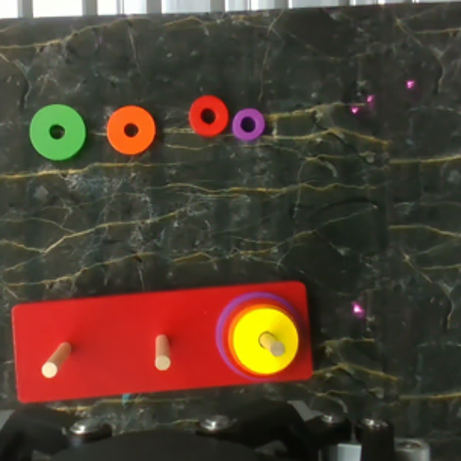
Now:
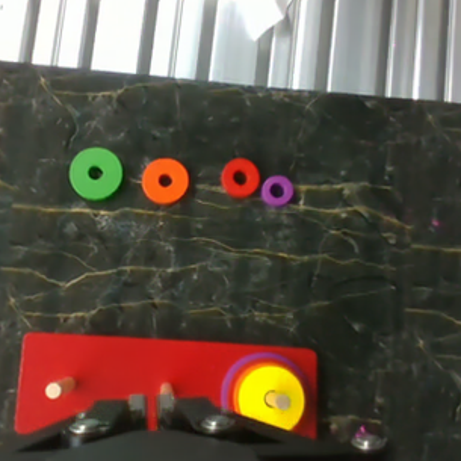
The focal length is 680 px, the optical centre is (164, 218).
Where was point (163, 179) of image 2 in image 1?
[129, 128]
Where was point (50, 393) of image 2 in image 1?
[46, 373]
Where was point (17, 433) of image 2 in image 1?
[21, 403]
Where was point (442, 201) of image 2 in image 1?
[417, 111]
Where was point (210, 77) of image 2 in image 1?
[163, 9]
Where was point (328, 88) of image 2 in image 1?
[290, 3]
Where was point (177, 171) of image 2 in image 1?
[142, 118]
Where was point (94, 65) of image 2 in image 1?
[36, 12]
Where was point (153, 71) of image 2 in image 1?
[101, 10]
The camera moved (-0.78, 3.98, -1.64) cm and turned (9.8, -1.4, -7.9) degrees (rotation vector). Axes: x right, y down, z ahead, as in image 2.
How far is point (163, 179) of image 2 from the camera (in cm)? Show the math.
Match in image 1: (129, 128)
Lens distortion: small
Without the rotation = (129, 128) rotated by (-9.8, 1.4, 7.9) degrees = (150, 242)
Shift in y = 242 - 179 = 63 px
Pixels from centre = 242 - 218 = 24 px
Depth = (focal length * move down - pixels from centre * move ahead) / shift = (680 * 3.98 - 24 * (-1.64)) / 63 = (2706.4 - (-39.36)) / 63 = 2745.76 / 63 = 43.6 cm
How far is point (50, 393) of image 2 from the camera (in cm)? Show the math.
Match in image 1: (46, 373)
Lens distortion: small
Without the rotation = (46, 373) rotated by (-9.8, 1.4, 7.9) degrees = (28, 482)
Shift in y = 482 - 393 = 89 px
Pixels from centre = 482 - 218 = 264 px
Depth = (focal length * move down - pixels from centre * move ahead) / shift = (680 * 3.98 - 264 * (-1.64)) / 89 = (2706.4 - (-432.96)) / 89 = 3139.36 / 89 = 35.3 cm
